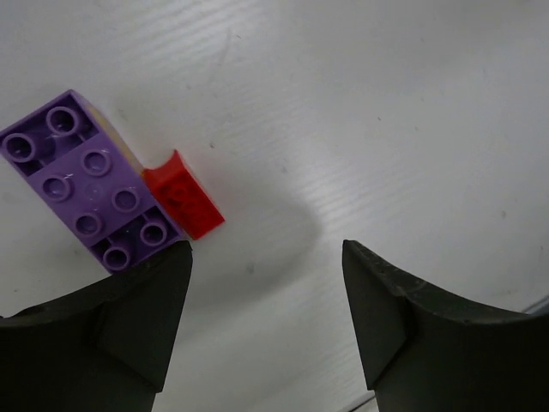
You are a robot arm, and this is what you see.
> If the red lego at (170,182) were nudged toward the picture's centre line, which way would it travel, left or right?
Right.
> If the image is split into two equal columns numbered 0 and 1 from the left, which holds the purple brick at (57,148), column 0 or column 1?
Column 0.
> Rotate this picture by 180°. Which side is the red lego at (170,182) on relative to the purple brick at (57,148), left or right?
Left.
